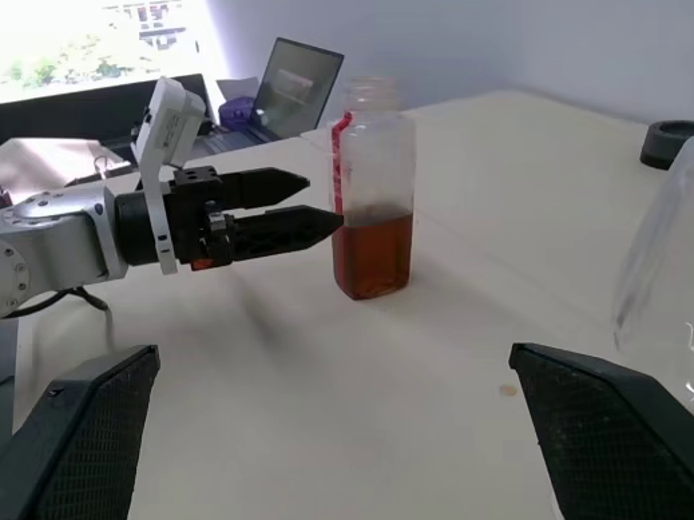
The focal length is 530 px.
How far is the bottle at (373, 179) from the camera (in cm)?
38.5
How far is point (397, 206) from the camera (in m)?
0.381
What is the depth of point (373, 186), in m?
0.369
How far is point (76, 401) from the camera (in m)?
0.072
